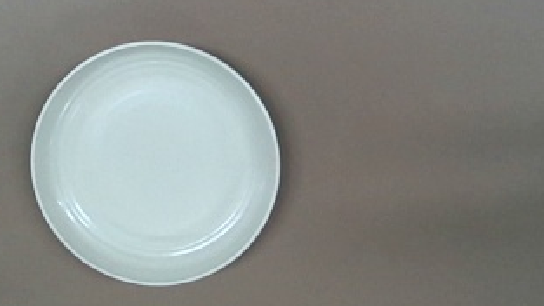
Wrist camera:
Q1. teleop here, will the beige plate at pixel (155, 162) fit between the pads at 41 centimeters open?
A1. yes

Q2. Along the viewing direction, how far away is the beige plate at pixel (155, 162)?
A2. I'd say 55.3 centimeters.

